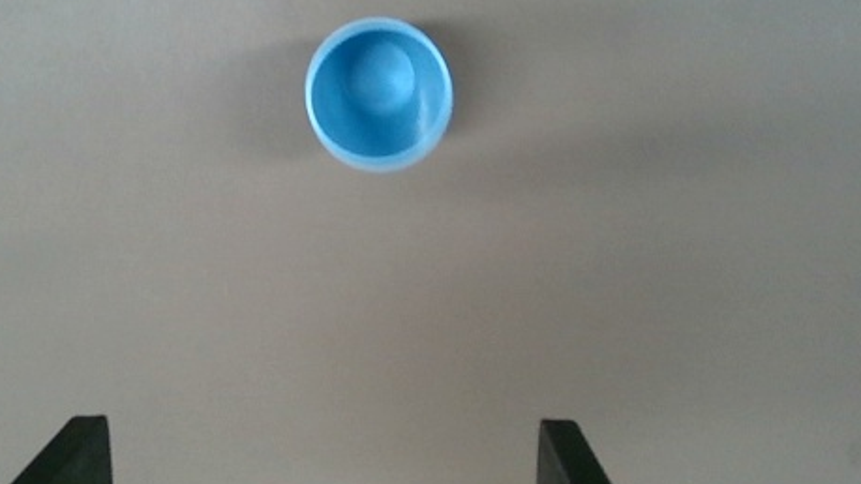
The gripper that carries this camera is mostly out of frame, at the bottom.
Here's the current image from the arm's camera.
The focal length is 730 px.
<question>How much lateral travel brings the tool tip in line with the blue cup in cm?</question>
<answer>right 1.5 cm</answer>
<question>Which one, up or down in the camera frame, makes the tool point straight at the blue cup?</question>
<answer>up</answer>
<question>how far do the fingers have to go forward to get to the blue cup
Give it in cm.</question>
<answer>about 32.6 cm</answer>
